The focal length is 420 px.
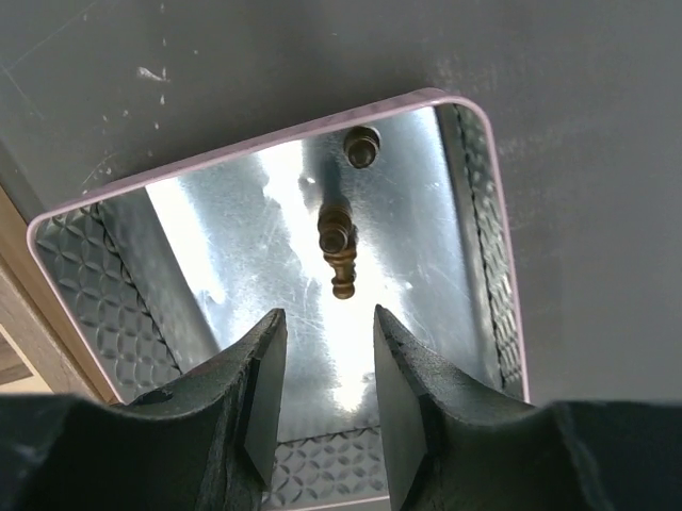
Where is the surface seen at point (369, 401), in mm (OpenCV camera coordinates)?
(16, 81, 236)

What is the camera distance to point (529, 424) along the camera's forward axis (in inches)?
1.50

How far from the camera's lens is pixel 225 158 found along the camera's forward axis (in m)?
0.139

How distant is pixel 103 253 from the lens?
0.639 feet

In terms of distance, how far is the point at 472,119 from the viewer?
5.67 inches

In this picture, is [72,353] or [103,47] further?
[72,353]

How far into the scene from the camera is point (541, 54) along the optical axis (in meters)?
0.165

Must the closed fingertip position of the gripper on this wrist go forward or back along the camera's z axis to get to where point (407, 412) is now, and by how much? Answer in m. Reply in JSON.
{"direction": "back", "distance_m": 0.071}

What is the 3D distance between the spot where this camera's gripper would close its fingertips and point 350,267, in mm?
46

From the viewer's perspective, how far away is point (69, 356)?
0.207m

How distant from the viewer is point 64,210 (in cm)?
14.7

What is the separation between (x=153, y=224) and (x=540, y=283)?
0.190m

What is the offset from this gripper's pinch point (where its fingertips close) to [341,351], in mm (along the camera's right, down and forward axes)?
(4, 30, 75)

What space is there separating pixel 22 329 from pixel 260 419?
17.3 centimetres

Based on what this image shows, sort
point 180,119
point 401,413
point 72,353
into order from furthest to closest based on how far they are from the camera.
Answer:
point 72,353 > point 180,119 > point 401,413

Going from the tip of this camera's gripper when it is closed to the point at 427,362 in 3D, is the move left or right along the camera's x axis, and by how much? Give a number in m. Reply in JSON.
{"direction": "right", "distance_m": 0.024}

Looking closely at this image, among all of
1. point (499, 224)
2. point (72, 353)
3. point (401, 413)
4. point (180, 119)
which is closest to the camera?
point (401, 413)

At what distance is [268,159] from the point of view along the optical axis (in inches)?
7.29

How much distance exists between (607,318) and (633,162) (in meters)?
0.080

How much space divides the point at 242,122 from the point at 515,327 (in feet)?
0.471

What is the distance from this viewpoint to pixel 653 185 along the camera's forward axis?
0.183 m

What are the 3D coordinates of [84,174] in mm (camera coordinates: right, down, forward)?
(-120, -40, 193)

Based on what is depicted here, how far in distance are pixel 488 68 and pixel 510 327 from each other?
0.354 feet

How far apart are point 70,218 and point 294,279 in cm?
10.0

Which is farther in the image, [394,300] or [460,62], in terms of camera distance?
[394,300]

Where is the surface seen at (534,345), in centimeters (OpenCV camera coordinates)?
(10.2, 4.6, 21.9)

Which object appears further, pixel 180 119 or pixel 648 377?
pixel 648 377
